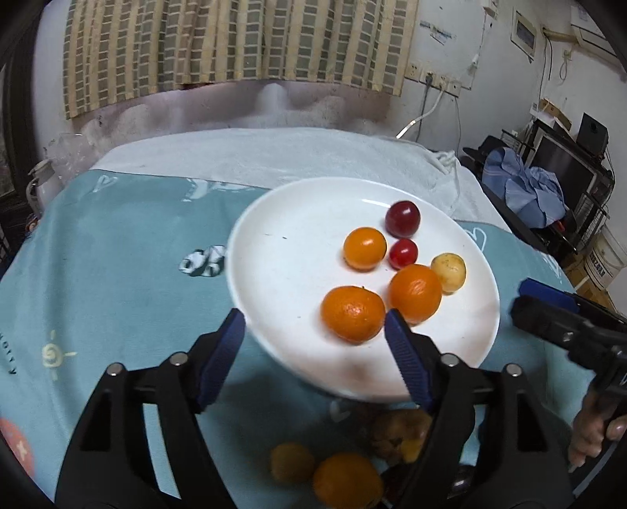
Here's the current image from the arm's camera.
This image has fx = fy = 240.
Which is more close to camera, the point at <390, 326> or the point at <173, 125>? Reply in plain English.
That's the point at <390, 326>.

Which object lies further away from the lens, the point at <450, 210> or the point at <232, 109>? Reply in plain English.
It would be the point at <232, 109>.

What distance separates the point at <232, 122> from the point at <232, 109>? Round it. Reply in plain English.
It's about 6 cm.

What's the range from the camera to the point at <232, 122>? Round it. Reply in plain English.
Looks like 85 cm.

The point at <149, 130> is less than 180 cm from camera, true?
Yes.

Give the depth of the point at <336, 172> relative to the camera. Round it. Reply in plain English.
I'd estimate 37 cm.

